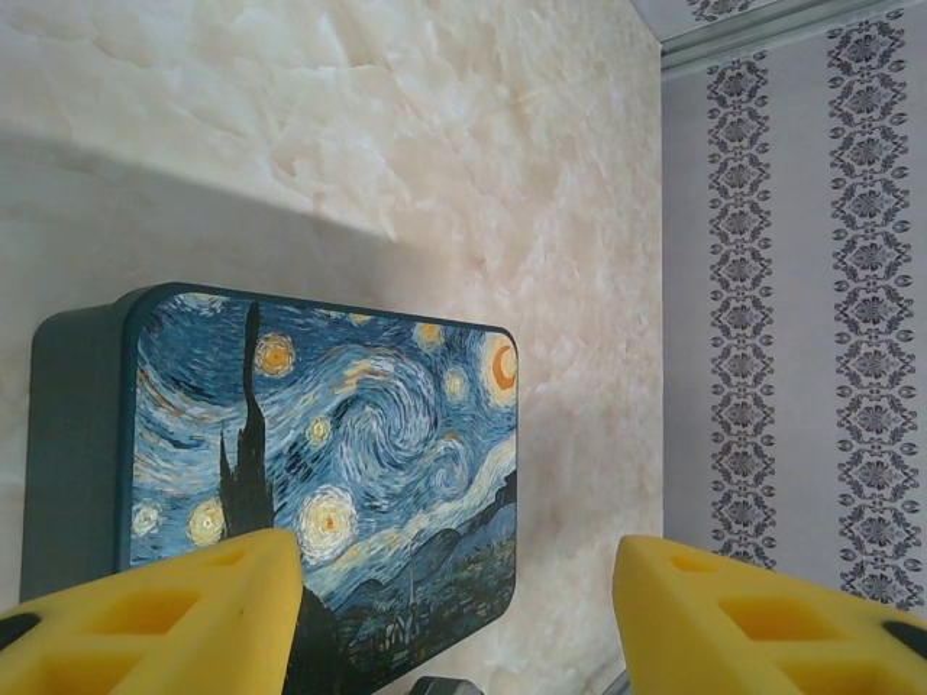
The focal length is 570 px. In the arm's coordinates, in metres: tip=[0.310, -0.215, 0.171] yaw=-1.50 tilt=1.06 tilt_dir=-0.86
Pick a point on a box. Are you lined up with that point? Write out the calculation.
Box: pixel (319, 435)
Going straight down, the gripper lands at: (187, 504)
Offset right in the image ≈ 0.040 m
Offset up in the image ≈ 0.016 m
Image right, in the arm's axes = (cos(yaw), sin(yaw)) = (cos(-1.50), sin(-1.50)) = (0.071, -0.997)
Image up, in the arm's axes = (-sin(yaw), cos(yaw)) = (0.997, 0.071)
Move = offset right × image right + offset up × image up = 0.040 × (0.071, -0.997) + 0.016 × (0.997, 0.071) = (0.019, -0.039) m
Goal = tip + move = (0.310, -0.215) + (0.019, -0.039) = (0.329, -0.254) m
Length of the move = √(0.019² + (-0.039)²) = 0.043 m
Lined up (within 0.02 m)? 0.043 ≥ 0.02, so no
